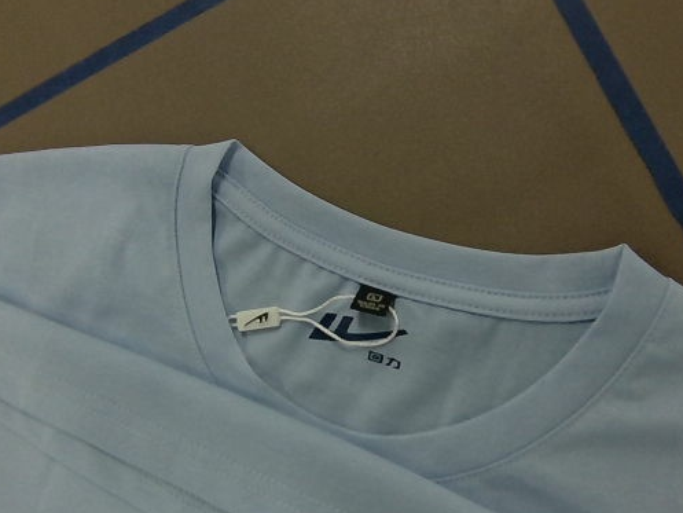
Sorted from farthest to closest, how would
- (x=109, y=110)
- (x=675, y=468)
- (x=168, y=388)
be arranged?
(x=109, y=110)
(x=168, y=388)
(x=675, y=468)

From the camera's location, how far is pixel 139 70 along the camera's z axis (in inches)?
11.42

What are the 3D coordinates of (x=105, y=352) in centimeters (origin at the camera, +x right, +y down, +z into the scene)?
(-10.2, 4.1, 27.1)

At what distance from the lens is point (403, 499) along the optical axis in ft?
0.775

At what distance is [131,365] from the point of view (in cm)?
26.8

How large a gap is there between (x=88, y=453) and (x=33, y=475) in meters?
0.028

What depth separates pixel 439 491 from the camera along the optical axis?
23.5 cm

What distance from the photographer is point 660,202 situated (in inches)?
9.29

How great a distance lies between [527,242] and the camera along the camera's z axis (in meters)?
0.243

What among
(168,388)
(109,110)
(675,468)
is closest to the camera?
(675,468)

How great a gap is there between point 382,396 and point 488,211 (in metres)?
0.083

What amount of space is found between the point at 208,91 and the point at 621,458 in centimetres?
22.2

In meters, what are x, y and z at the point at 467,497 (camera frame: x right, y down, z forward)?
(0.047, 0.090, 0.233)

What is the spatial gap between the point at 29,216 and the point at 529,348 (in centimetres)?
22.5

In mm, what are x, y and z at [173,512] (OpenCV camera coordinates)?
(-68, 104, 254)

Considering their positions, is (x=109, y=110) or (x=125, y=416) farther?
(x=109, y=110)

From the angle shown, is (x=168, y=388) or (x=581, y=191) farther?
(x=168, y=388)

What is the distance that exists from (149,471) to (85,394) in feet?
0.144

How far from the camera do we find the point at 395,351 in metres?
0.247

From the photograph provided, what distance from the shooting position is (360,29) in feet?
0.893

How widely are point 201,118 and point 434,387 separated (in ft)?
0.498

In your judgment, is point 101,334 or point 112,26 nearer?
point 101,334

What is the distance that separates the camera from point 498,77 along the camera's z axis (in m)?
0.256
